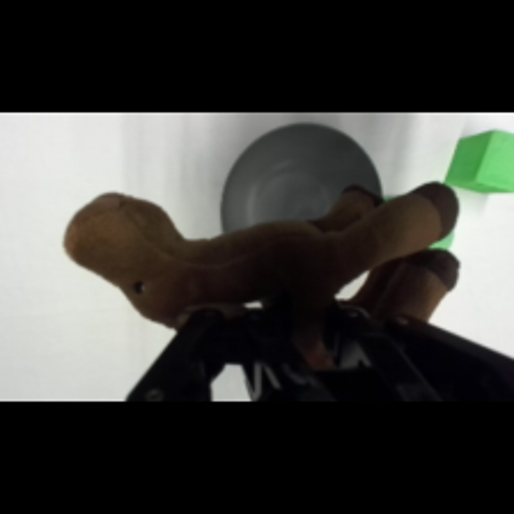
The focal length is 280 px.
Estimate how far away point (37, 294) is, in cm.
37.1
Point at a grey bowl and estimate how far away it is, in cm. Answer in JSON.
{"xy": [292, 173], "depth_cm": 34.1}
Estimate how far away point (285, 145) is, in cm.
31.4
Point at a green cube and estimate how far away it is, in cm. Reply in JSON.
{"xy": [483, 164], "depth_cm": 30.6}
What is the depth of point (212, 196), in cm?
35.3
